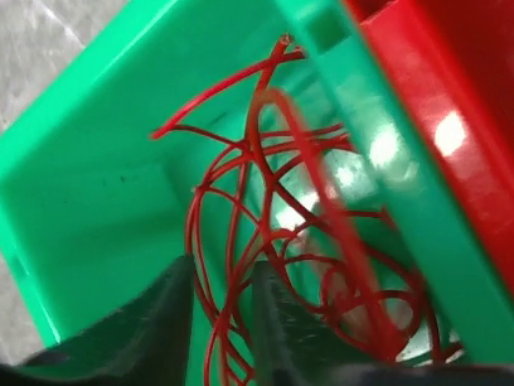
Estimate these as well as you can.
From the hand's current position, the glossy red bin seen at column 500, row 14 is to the right.
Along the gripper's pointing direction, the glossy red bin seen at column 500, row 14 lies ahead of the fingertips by 5.2 centimeters.
